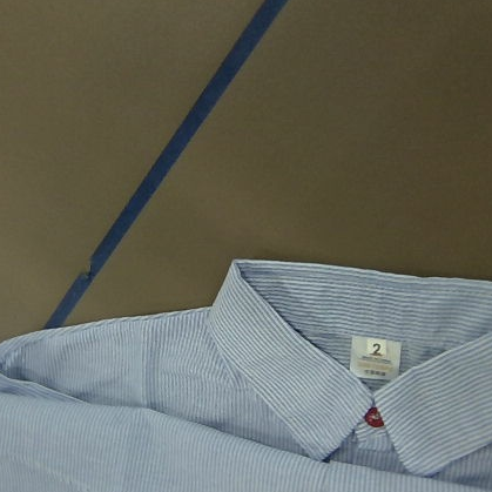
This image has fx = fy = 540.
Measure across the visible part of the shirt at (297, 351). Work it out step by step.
Real size ≈ 10.9 cm
Endpoints: (281, 448), (313, 264)
Size in the image = √((313 − 281)² + (448 − 264)²) = 187 px
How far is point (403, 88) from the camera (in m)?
0.265
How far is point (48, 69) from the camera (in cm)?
32.9
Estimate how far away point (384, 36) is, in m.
0.263
